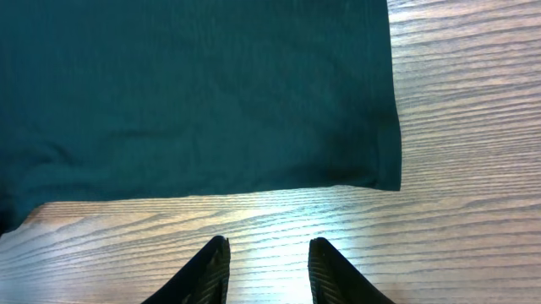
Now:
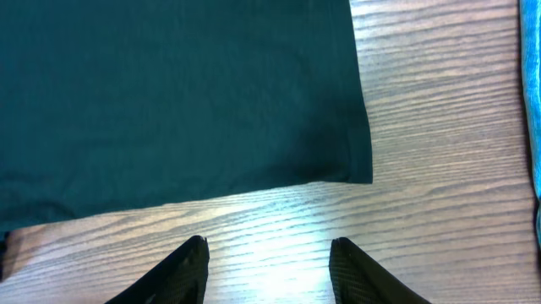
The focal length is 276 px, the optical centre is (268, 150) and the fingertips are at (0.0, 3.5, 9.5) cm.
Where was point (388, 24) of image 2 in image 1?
[429, 30]
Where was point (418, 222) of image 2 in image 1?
[453, 235]
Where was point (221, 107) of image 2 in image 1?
[251, 106]
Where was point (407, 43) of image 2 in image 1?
[448, 50]
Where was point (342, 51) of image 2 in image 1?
[377, 55]
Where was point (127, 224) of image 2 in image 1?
[158, 221]
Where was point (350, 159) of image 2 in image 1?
[379, 164]
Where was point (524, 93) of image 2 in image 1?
out of view
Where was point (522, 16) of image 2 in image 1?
out of view
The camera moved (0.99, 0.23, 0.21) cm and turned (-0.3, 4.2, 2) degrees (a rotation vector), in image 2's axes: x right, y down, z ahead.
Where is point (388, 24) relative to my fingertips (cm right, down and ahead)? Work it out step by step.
Same point in image 1: (429, 30)
Lens distortion: small
With the camera's turn undone = (429, 30) rotated by (0.3, -4.2, -2) degrees = (399, 28)
Disparity in x = 399 - 388 = 11 px
Pixels from centre = 399 - 268 = 131 px
Depth = (focal length * move right - pixels from centre * move ahead) / disparity = (276 * 0.99 - 131 * 0.21) / 11 = (273.24 - 27.51) / 11 = 245.73 / 11 = 22.3 cm
Right of the camera: about 9.9 cm
Down from the camera: about -10.4 cm
From the fingertips = (right, down, depth) - fingertips = (9.9, -10.4, 22.3) - (0.0, 3.5, 9.5) = (9.9, -13.9, 12.8) cm
Between the fingers? no
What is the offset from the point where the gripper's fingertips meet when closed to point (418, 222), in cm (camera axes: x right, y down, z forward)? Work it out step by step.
Same point in image 1: (453, 235)
Lens distortion: small
With the camera's turn undone = (453, 235) rotated by (0.3, -4.2, -2) degrees = (427, 224)
Disparity in x = 427 - 418 = 9 px, too small to triangulate
Depth by eye: about 25.0 cm
Right of the camera: about 13.8 cm
Down from the camera: about 6.6 cm
From the fingertips = (right, down, depth) - fingertips = (13.8, 6.6, 25.0) - (0.0, 3.5, 9.5) = (13.8, 3.1, 15.5) cm
Between the fingers? no
